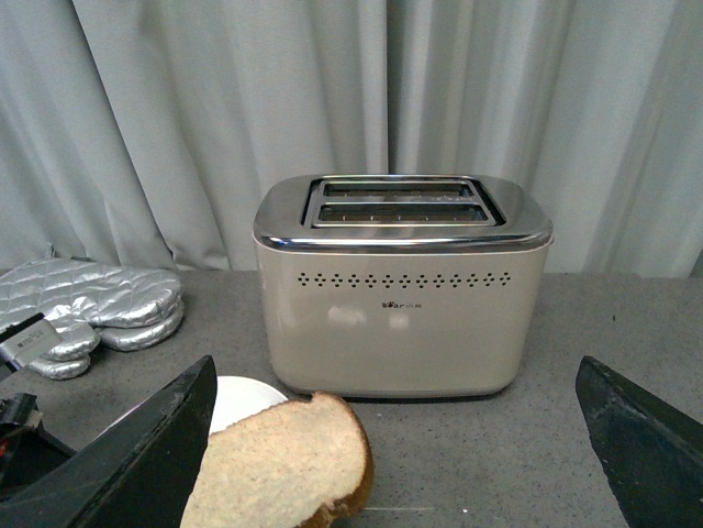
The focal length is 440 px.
Q: If the bread at (285,462) and the toaster at (401,297) are sorted by x with reverse=True, which ends up last, the toaster at (401,297) or the bread at (285,462)?
A: the bread
Q: A curtain drawn sideways across the camera's view hides the bread at (285,462) sooner than the toaster at (401,297). Was it drawn from the right or left?
A: left
